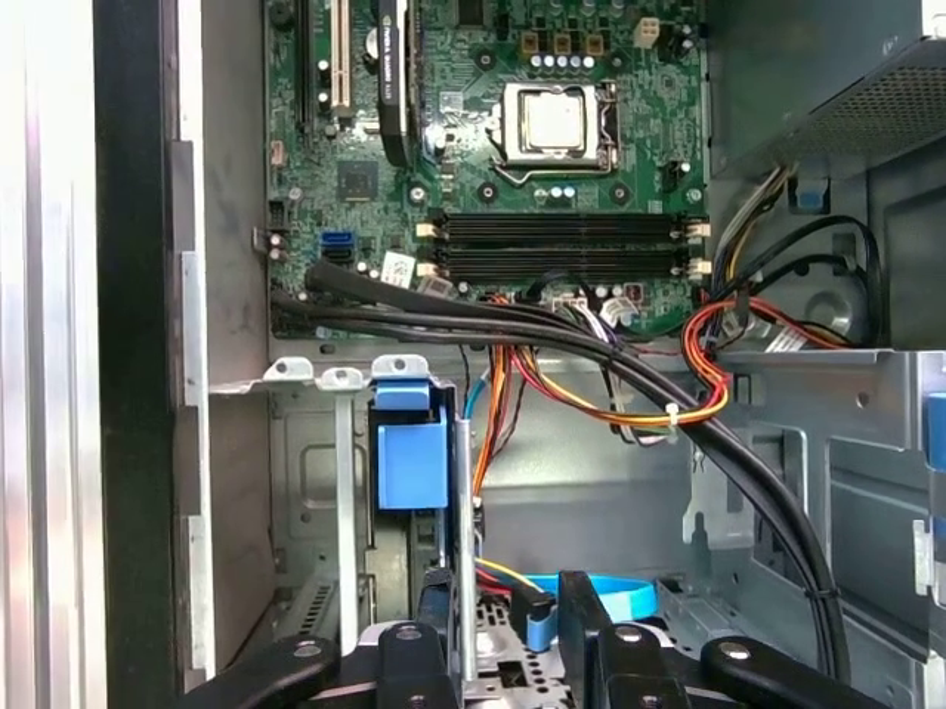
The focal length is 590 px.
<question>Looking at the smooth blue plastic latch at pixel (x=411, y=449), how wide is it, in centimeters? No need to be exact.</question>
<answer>2cm.</answer>
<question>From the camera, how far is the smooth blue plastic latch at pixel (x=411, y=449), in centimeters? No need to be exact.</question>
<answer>18cm.</answer>
